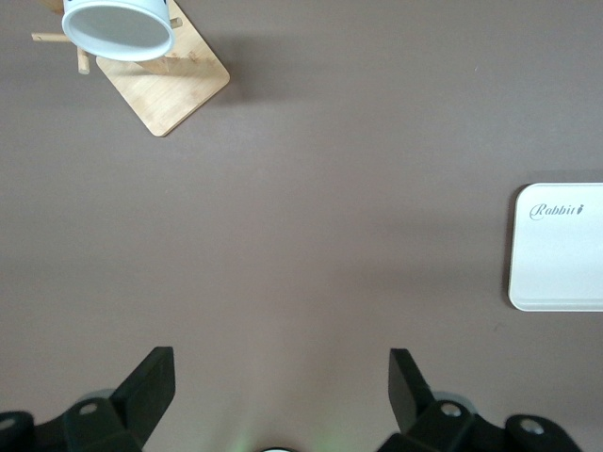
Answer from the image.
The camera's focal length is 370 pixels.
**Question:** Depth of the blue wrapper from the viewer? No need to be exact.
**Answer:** I don't see a blue wrapper.

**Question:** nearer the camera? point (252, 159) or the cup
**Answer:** the cup

